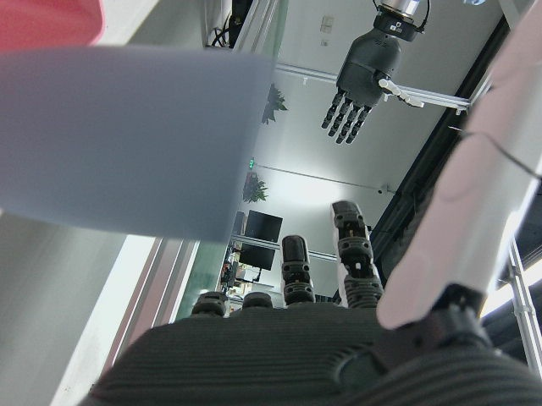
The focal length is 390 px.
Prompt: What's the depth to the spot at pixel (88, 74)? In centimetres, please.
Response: About 13.6 centimetres

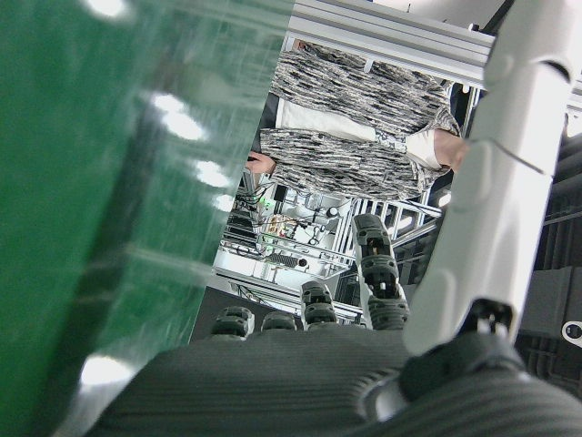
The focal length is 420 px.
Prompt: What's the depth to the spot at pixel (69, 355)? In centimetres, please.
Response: About 8.2 centimetres

